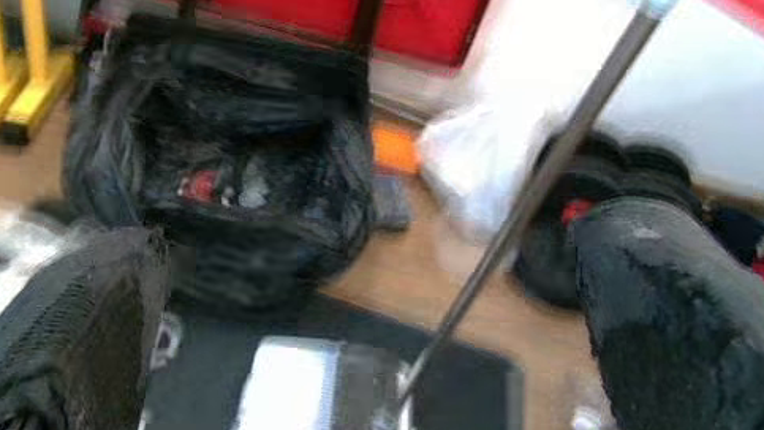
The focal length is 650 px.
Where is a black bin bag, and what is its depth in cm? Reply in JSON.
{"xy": [228, 139], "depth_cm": 117.1}
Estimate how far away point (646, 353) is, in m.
0.082
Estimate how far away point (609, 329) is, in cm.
9.1
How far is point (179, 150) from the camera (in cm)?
116.6
